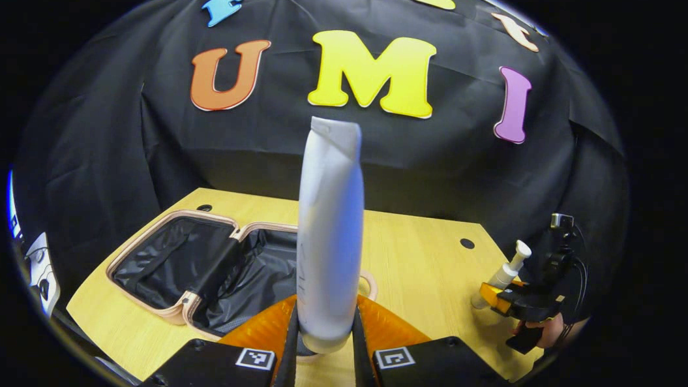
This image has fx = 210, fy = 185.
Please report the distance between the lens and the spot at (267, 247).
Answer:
40.5 cm.
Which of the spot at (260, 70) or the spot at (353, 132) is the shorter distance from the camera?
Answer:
The spot at (353, 132).
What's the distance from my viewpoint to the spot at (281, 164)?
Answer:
57.8 cm.
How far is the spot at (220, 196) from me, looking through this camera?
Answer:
60.7 cm.
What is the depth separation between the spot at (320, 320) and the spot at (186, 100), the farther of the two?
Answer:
38.6 cm.
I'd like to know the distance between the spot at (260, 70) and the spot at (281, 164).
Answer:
33.3 cm.
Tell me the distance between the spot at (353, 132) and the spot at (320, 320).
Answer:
10.6 cm.
